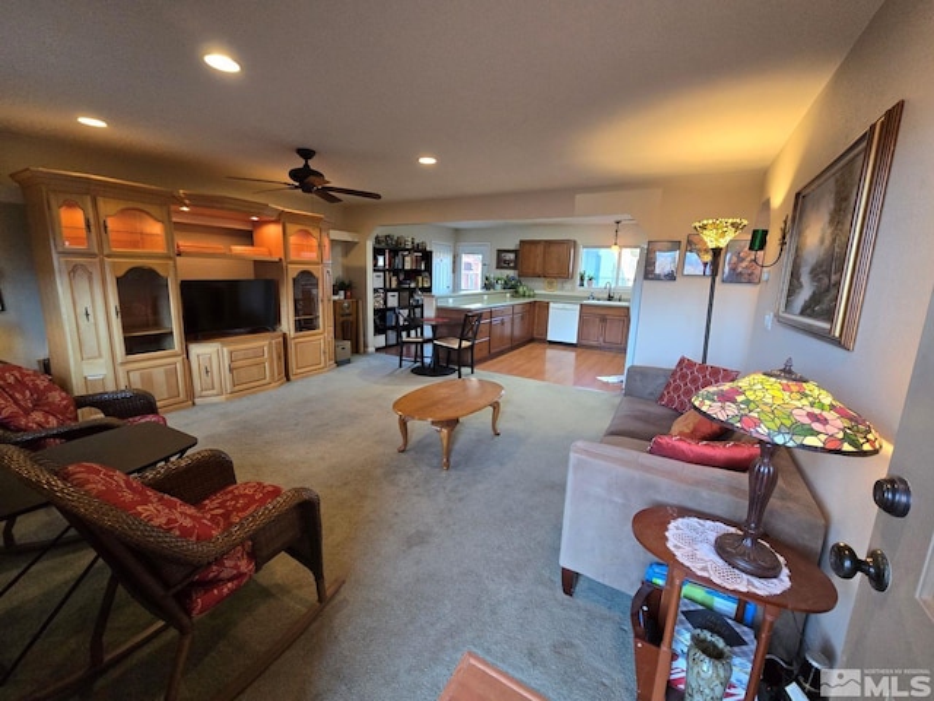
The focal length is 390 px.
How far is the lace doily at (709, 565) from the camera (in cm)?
115.3
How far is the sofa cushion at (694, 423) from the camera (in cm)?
205.3
